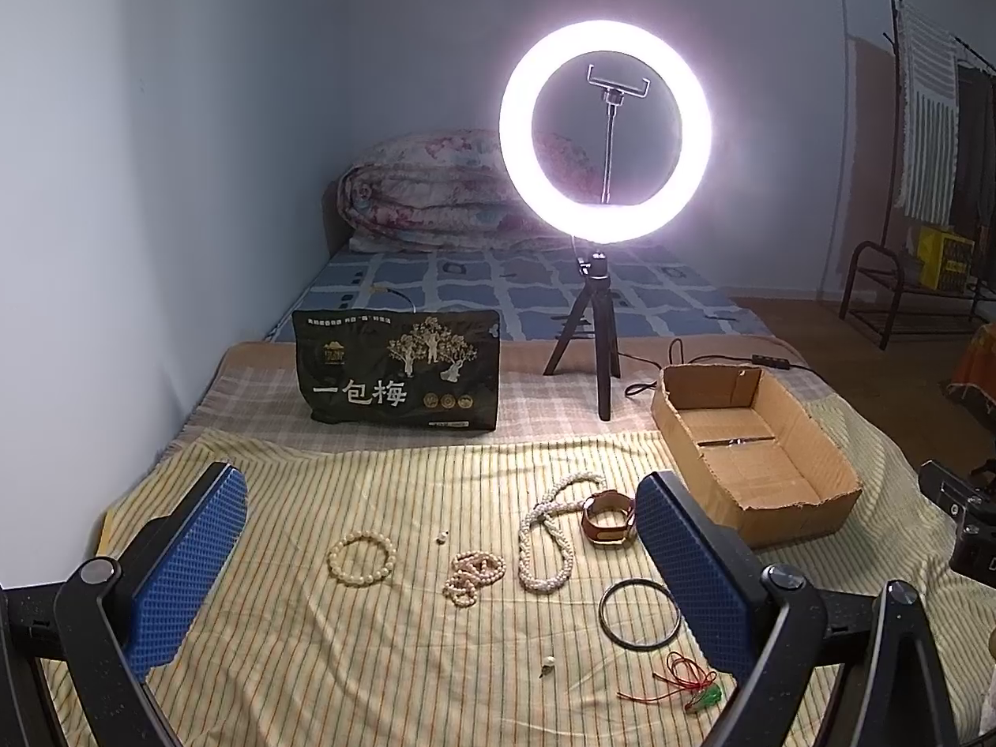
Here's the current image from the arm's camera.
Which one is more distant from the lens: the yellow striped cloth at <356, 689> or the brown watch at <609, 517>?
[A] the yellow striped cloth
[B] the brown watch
B

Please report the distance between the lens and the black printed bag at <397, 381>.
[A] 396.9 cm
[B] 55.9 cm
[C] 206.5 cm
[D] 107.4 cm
B

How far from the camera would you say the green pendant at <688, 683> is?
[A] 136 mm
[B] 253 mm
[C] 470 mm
B

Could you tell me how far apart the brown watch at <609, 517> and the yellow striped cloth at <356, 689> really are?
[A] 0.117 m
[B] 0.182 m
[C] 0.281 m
C

